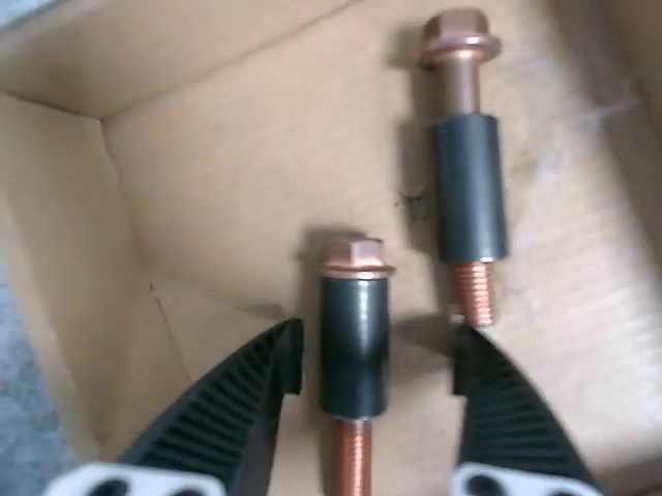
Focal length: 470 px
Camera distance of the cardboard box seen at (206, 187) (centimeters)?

around 14.0 centimeters

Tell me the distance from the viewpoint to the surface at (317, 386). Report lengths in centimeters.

around 13.7 centimeters

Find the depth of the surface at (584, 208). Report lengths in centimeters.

around 12.5 centimeters

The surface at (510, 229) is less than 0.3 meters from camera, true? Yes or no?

yes

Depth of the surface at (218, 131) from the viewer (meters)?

around 0.139 meters

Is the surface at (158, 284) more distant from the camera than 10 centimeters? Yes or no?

yes

